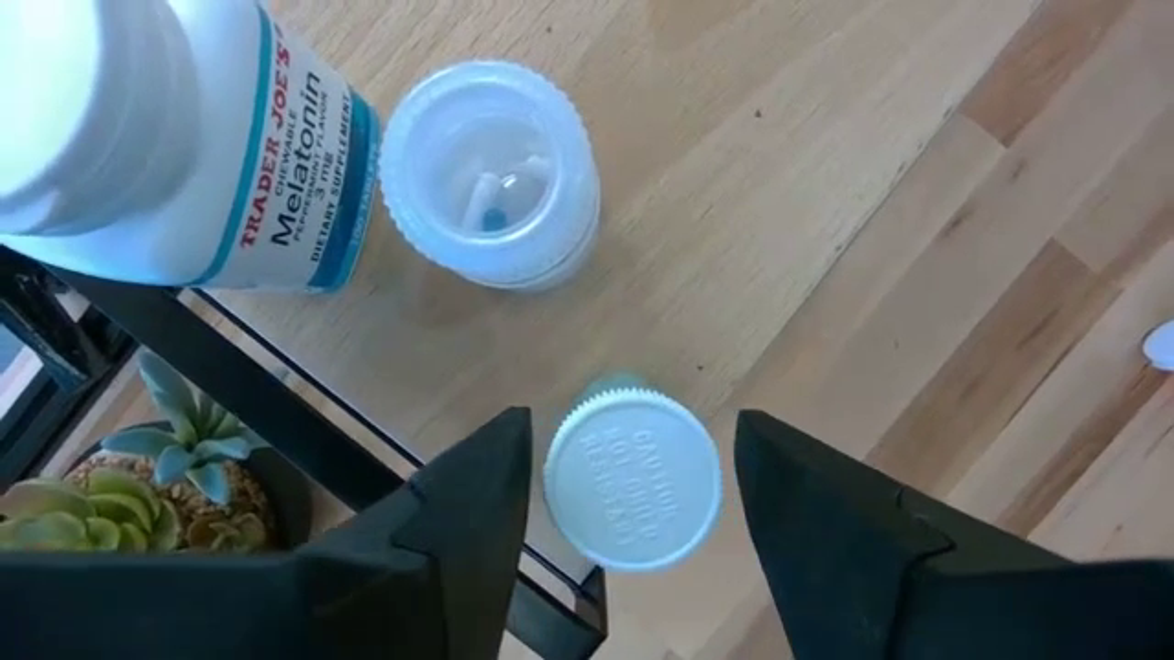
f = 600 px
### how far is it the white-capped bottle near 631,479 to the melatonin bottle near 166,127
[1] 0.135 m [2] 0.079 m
[2] 0.079 m

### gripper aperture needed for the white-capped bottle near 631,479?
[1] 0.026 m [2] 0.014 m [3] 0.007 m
[1] 0.026 m

